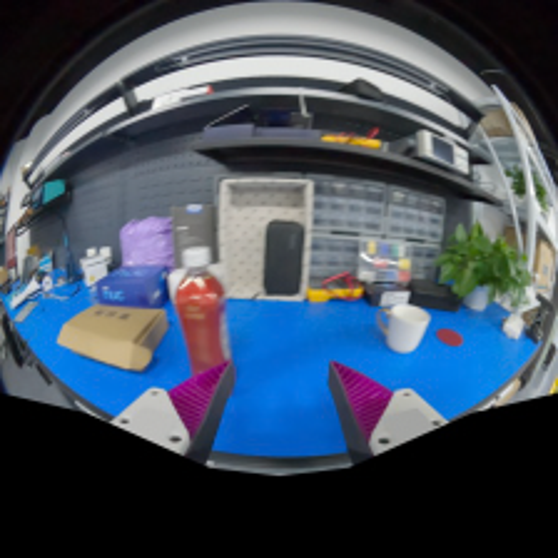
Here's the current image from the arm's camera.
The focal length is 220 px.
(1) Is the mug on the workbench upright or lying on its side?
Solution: The mug is upright.
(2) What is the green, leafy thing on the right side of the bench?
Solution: It is a potted plant.
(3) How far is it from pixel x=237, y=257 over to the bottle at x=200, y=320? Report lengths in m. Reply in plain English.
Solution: I'd say 0.470 m.
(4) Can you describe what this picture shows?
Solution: A gripper with two magenta-padded fingers reaches over a blue workbench holding a bottle of red liquid, a white mug, a cardboard box and a leafy plant, with shelves and storage drawers behind.
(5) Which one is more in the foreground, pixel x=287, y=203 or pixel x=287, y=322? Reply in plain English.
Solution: Pixel x=287, y=322 is closest.
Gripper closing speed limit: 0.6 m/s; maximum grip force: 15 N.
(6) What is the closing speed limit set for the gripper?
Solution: The gripper's closing speed limit is 0.6 m/s.
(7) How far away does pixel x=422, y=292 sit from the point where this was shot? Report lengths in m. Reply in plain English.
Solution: Estimated at 0.579 m.
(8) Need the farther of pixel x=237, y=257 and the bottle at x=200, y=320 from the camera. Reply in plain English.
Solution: Probably pixel x=237, y=257.
